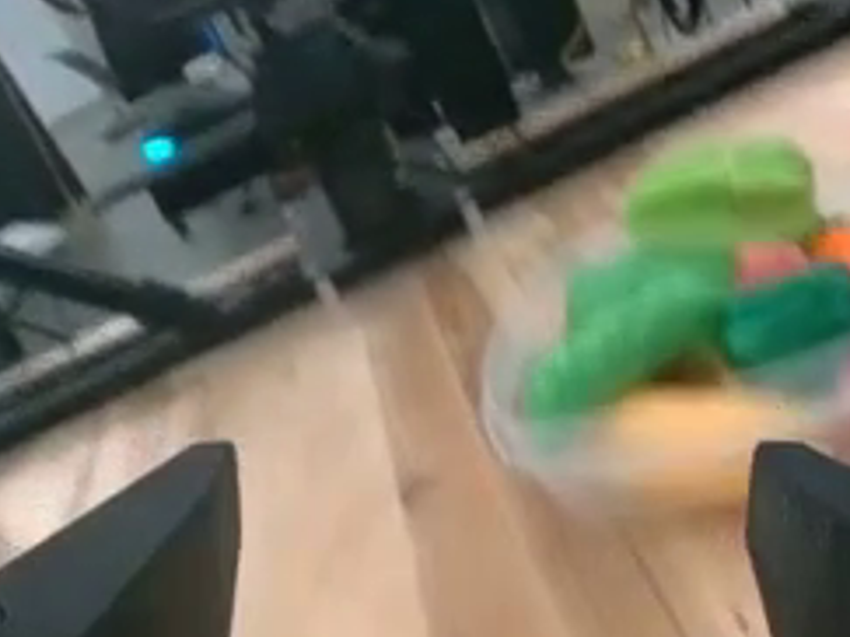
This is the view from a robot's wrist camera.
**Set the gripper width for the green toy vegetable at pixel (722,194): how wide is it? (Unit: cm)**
About 4.0cm.

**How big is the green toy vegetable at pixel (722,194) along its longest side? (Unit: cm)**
About 7.2cm.

